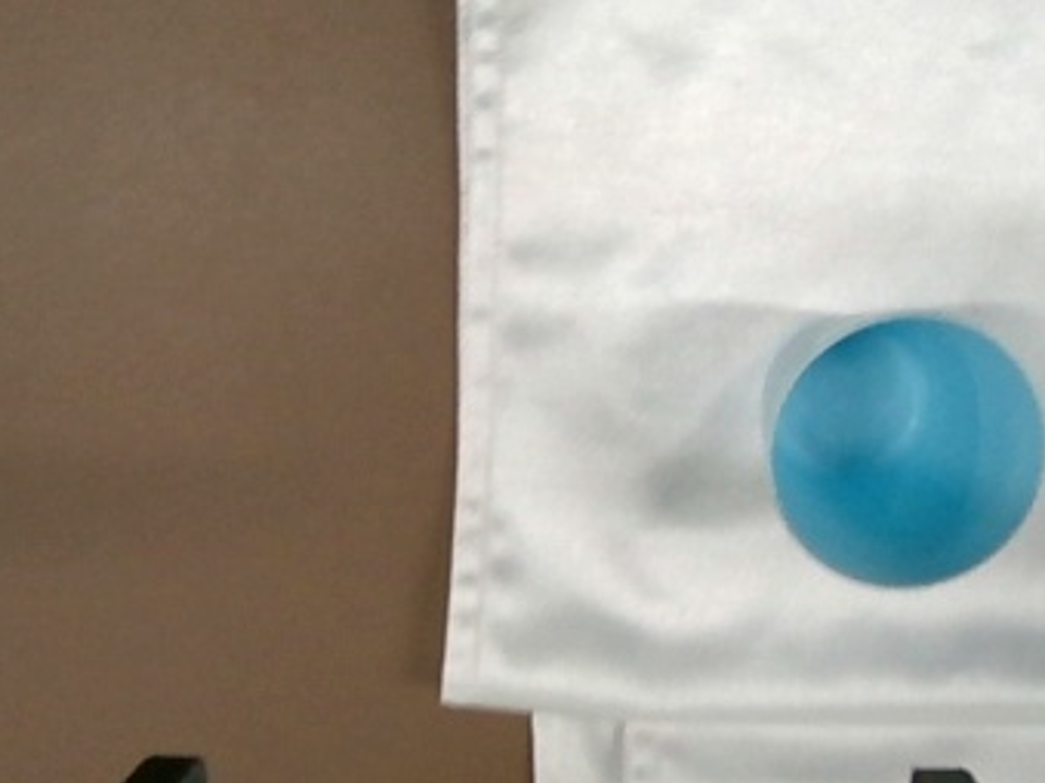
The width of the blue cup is 3.0 in.
